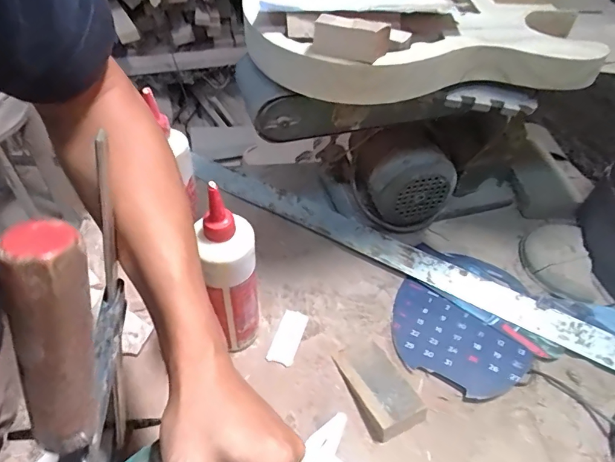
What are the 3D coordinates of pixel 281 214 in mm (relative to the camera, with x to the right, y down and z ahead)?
(-42, -26, 691)

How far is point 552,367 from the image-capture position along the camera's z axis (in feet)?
1.731

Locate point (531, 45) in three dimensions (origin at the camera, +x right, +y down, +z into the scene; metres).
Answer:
(0.222, -0.184, 0.428)

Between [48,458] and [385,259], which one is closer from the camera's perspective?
[48,458]

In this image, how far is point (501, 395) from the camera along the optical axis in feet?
1.632

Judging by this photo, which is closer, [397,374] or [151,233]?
[151,233]

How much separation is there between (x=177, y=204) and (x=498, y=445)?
421 millimetres

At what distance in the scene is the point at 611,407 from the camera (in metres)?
0.502

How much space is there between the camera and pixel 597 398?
0.510 m

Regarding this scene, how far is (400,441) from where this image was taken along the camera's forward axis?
18.46 inches

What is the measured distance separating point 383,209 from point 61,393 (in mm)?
522

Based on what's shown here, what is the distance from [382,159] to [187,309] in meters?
0.410

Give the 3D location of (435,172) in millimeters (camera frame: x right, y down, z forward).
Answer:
(177, -82, 596)

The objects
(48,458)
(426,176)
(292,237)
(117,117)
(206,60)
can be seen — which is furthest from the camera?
(206,60)

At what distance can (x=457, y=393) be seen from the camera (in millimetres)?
506

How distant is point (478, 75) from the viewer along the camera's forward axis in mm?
454

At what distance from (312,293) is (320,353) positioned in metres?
0.090

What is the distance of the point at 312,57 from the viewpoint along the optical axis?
1.331 feet

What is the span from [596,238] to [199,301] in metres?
0.583

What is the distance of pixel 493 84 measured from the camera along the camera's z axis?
1.512ft

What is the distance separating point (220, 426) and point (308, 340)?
29.6 centimetres

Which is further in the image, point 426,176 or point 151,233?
point 426,176

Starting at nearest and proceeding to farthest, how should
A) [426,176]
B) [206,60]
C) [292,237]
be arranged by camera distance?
[426,176], [292,237], [206,60]
